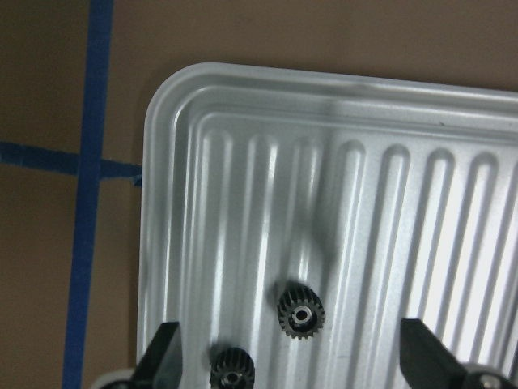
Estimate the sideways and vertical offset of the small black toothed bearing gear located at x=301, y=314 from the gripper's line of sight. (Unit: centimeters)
Right 0.7 centimeters, up 0.2 centimeters.
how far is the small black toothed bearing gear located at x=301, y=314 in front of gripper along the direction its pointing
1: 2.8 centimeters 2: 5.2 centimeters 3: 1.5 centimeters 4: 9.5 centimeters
3: 1.5 centimeters
